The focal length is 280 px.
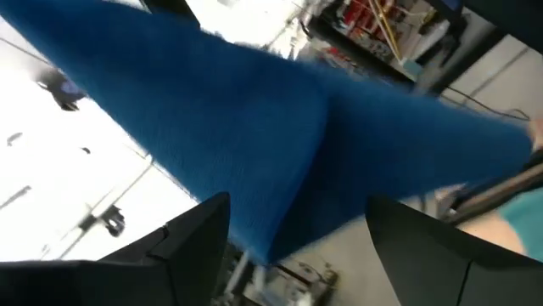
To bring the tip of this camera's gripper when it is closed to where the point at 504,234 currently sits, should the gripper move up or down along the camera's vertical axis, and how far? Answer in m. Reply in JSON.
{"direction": "down", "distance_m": 0.119}

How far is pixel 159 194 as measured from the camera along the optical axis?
357.8 cm

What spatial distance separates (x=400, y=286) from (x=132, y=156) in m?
3.743

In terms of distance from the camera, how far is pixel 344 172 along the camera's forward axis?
130 millimetres

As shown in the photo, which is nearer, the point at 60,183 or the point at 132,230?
the point at 60,183

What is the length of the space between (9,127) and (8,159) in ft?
0.790

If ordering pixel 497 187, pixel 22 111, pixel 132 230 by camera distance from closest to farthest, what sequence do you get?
1. pixel 497 187
2. pixel 22 111
3. pixel 132 230

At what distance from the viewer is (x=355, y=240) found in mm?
3042

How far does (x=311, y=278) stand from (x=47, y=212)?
8.831 feet

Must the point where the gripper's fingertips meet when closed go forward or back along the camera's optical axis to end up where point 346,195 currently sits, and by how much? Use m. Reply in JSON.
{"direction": "forward", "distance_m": 0.021}

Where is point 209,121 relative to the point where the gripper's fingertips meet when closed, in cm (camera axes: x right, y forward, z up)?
(-4.1, 2.0, 3.5)

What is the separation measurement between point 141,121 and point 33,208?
2.873m

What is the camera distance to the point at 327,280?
302.5 cm

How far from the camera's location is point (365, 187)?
5.11 inches

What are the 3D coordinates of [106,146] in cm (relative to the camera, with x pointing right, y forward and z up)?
(-183.1, 298.3, 9.9)

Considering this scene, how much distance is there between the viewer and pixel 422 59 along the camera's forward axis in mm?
906

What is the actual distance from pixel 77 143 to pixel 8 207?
0.773 meters

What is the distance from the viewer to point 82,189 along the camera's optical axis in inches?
107.36

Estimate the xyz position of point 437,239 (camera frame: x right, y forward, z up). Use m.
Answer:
(0.040, 0.067, -0.021)

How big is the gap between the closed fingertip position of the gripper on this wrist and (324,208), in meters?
0.026

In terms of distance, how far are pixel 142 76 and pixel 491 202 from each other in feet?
2.109

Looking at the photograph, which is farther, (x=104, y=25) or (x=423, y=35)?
(x=423, y=35)

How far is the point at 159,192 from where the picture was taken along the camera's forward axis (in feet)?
11.743

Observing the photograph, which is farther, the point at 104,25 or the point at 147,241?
the point at 104,25

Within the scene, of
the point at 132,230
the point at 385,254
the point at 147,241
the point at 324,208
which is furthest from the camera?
the point at 132,230

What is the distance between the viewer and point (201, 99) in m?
0.130

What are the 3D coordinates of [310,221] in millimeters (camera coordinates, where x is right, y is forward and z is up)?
(17, 130, -31)
